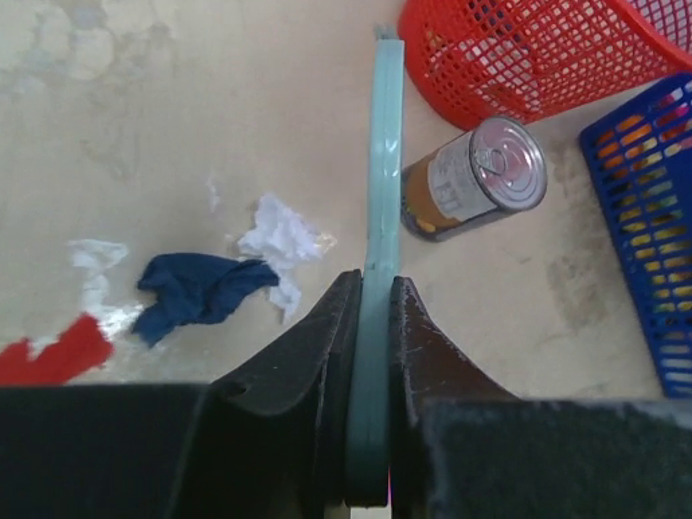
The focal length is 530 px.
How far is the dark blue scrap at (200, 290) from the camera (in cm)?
33.9
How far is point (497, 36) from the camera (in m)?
0.41
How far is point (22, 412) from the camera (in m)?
0.03
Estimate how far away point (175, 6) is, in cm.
39.3
